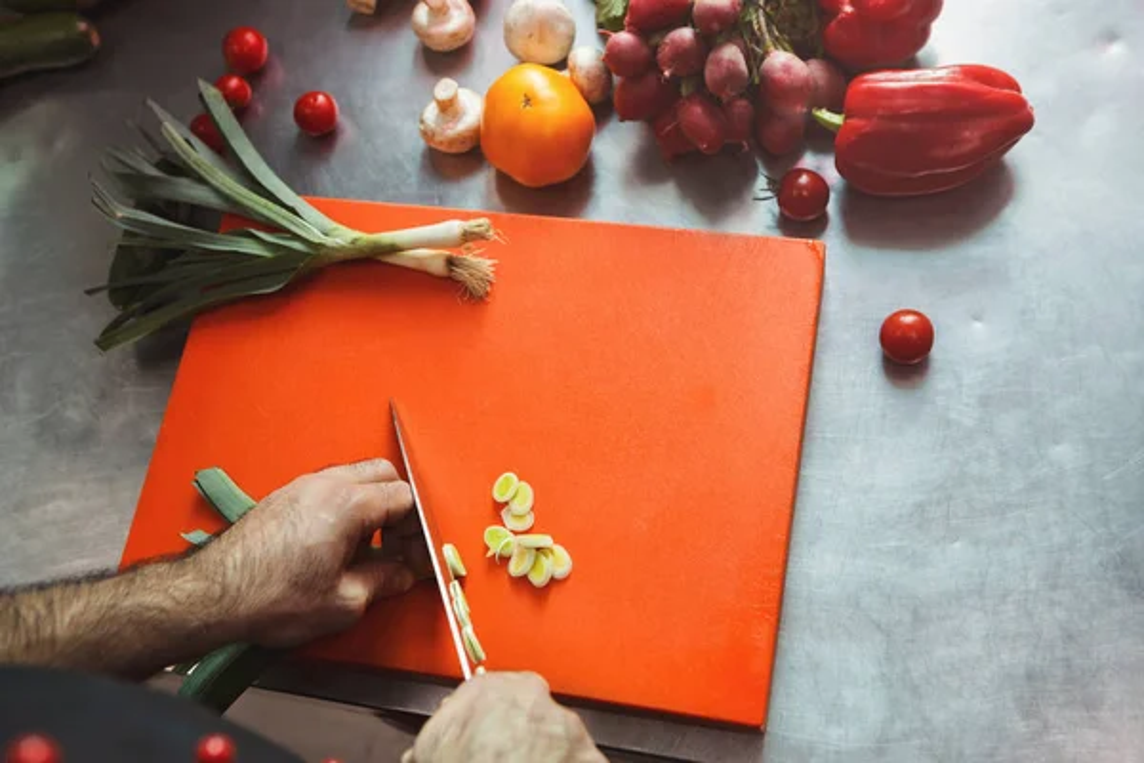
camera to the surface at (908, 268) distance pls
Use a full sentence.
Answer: The range from the camera to the surface at (908, 268) is 116.5 centimeters.
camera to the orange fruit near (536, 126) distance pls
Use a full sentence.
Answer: The range from the camera to the orange fruit near (536, 126) is 115.9 centimeters.
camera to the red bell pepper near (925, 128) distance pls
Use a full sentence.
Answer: The range from the camera to the red bell pepper near (925, 128) is 114.4 centimeters.
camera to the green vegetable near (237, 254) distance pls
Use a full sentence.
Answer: The range from the camera to the green vegetable near (237, 254) is 116.4 centimeters.
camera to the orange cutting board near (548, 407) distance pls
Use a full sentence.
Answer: The range from the camera to the orange cutting board near (548, 407) is 112.5 centimeters.
